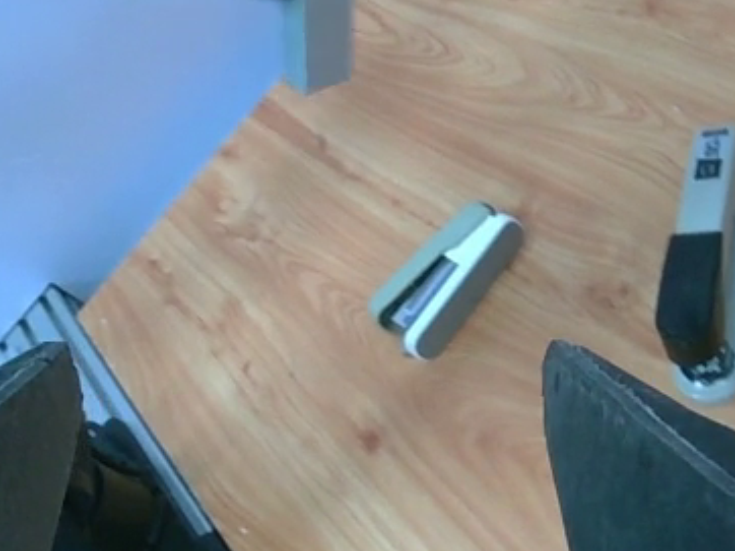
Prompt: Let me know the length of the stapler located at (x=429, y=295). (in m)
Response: Around 0.101 m

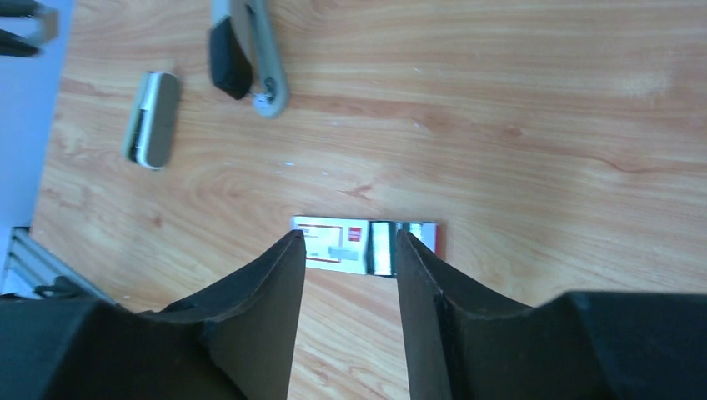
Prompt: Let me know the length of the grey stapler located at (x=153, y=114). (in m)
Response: Around 0.101 m

